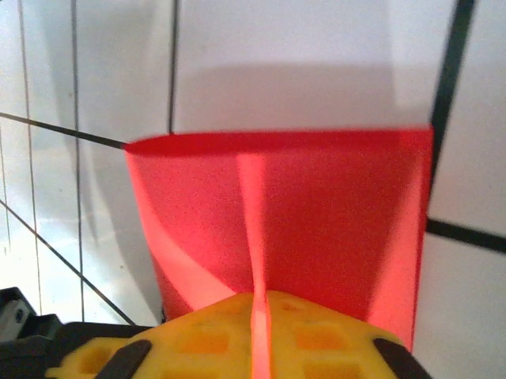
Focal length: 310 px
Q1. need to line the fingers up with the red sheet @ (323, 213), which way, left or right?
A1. right

